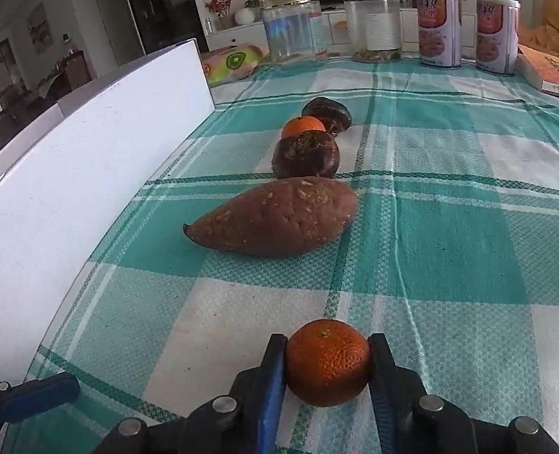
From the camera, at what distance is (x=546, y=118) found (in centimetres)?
23.6

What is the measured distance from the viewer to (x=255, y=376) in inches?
3.56

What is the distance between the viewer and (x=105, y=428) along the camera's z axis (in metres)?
0.121

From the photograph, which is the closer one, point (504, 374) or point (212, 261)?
point (504, 374)

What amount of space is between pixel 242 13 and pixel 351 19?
8.796 feet

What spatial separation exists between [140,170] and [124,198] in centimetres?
3.2

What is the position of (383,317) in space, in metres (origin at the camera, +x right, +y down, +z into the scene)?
(0.046, 0.040, 0.133)

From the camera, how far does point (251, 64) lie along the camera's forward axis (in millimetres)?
457

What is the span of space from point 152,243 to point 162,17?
341.0cm

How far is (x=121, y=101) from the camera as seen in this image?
0.245 m

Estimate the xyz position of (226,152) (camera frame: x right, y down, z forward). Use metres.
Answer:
(-0.050, -0.068, 0.287)

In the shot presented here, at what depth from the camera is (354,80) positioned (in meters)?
0.365

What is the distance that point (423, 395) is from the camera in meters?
0.075

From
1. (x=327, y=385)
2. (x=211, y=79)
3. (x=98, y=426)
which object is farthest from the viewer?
(x=211, y=79)

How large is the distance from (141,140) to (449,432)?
1.013 feet

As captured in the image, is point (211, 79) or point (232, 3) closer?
point (211, 79)

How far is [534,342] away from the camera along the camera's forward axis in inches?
3.96

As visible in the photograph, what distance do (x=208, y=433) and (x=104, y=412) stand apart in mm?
107

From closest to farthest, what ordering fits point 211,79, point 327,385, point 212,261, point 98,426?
1. point 327,385
2. point 98,426
3. point 212,261
4. point 211,79

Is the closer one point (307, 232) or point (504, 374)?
point (504, 374)

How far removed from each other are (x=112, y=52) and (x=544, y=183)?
4.716 m

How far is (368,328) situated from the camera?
0.431 feet

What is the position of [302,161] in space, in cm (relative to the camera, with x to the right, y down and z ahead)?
(1.4, -4.2, 20.5)
